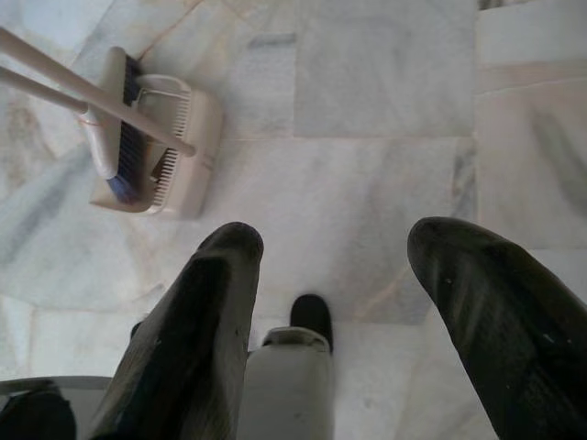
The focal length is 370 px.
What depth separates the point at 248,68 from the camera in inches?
28.82

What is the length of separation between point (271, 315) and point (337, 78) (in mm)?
460

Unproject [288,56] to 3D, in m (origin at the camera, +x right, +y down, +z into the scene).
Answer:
(-0.010, -0.310, 0.722)

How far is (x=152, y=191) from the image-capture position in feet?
2.321

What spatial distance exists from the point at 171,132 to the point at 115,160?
142 mm

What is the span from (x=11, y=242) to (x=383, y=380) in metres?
0.797

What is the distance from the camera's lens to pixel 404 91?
2.242 feet

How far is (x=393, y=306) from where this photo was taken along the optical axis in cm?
64.4

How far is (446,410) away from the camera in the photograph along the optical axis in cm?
61.7

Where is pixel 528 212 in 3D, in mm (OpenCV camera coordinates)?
(402, -5, 633)

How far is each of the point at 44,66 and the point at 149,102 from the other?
42.8cm

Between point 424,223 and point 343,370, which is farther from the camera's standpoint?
point 343,370

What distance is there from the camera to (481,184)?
0.649m

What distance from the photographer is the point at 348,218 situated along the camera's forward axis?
0.672m

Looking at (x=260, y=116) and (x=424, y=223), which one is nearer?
(x=424, y=223)

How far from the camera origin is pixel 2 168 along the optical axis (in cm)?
80.4

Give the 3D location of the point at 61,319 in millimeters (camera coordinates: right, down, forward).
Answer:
(-466, 210, 743)

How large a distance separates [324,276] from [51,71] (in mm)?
492

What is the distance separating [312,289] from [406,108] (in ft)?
1.220

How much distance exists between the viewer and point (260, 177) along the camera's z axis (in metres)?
0.704

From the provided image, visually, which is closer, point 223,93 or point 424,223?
point 424,223
